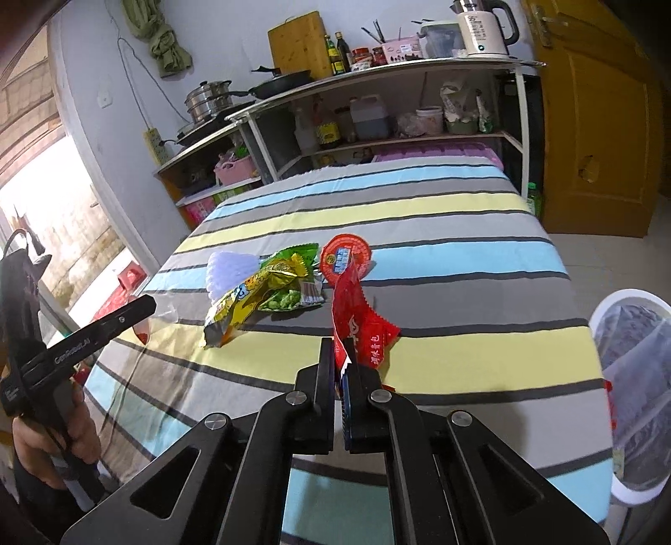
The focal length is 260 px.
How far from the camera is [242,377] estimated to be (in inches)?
7.43

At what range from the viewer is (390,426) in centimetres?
6.5

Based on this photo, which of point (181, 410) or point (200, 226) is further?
point (200, 226)

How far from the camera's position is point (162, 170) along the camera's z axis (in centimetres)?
108.1

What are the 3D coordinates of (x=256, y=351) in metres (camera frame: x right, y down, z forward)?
(-0.064, 0.059, 0.204)

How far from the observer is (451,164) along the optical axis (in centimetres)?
35.8

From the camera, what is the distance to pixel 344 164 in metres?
1.23

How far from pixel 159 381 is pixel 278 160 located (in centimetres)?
106.1

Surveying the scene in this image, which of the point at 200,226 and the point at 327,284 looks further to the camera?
the point at 200,226

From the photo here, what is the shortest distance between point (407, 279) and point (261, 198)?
0.36 metres

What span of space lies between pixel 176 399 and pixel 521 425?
0.26 meters

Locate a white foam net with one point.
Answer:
(229, 268)

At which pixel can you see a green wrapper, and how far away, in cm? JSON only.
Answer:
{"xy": [285, 299], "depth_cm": 21.7}

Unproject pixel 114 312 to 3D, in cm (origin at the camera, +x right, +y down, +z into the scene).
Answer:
(-17.6, 2.5, 15.1)

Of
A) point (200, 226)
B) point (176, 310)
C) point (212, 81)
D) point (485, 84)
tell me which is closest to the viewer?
point (176, 310)

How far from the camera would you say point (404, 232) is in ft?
0.86

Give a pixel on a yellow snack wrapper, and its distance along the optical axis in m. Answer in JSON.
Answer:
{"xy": [248, 302], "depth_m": 0.209}

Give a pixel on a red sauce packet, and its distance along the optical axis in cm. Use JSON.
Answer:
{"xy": [361, 323], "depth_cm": 16.1}

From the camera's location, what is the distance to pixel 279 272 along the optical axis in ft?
0.65

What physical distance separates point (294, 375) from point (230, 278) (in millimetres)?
109

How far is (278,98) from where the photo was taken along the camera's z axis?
29.95 inches

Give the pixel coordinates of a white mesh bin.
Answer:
[633,377]
